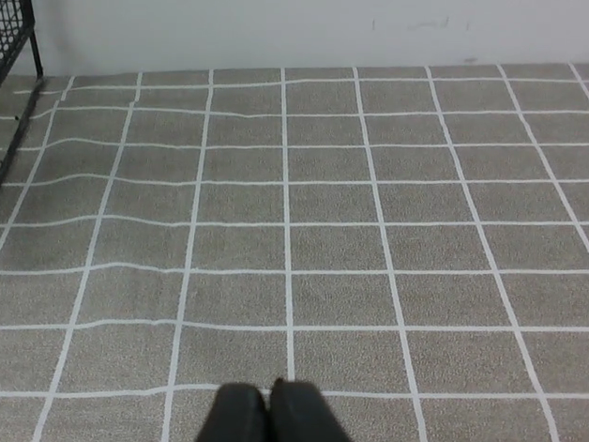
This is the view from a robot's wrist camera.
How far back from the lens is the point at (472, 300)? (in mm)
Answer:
387 mm
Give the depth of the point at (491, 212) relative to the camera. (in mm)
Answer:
447 mm
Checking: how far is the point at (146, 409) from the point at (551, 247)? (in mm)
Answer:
214 mm
